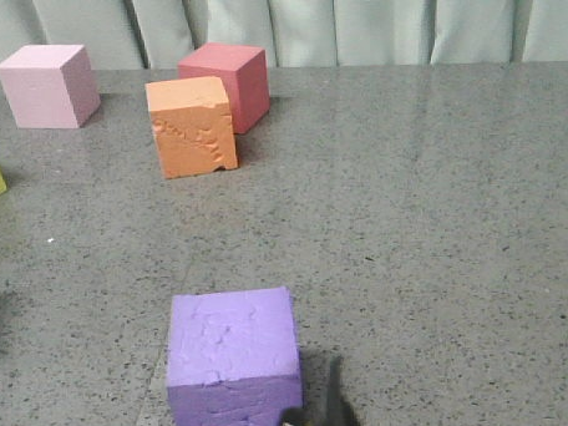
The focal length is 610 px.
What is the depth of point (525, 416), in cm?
31.5
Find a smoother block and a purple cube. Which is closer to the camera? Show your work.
Smoother block: at (239, 65), depth ≈ 54.6 cm
Purple cube: at (233, 376), depth ≈ 26.5 cm
Depths: 26.5 < 54.6
Closer to the camera: purple cube
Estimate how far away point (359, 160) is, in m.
0.53
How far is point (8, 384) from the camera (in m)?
0.35
